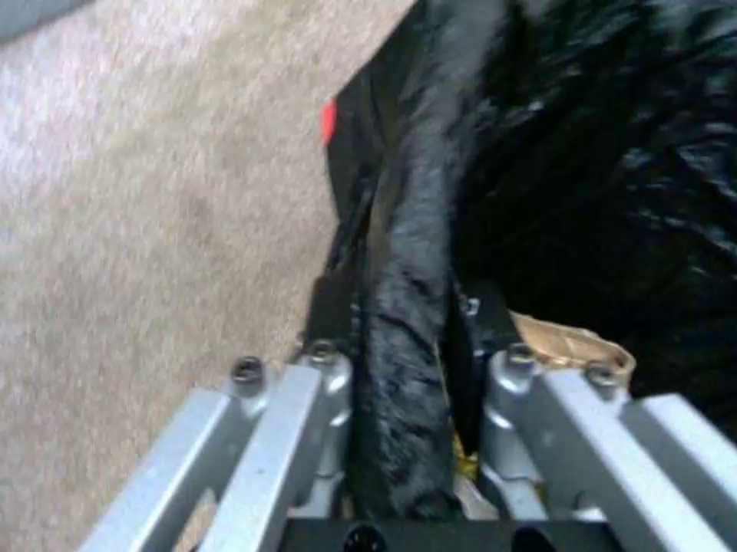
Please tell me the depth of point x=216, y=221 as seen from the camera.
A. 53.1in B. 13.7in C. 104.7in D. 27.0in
B
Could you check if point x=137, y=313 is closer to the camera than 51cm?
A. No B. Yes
B
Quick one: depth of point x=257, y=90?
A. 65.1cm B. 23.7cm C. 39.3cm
C
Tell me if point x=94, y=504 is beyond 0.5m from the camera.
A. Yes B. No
B
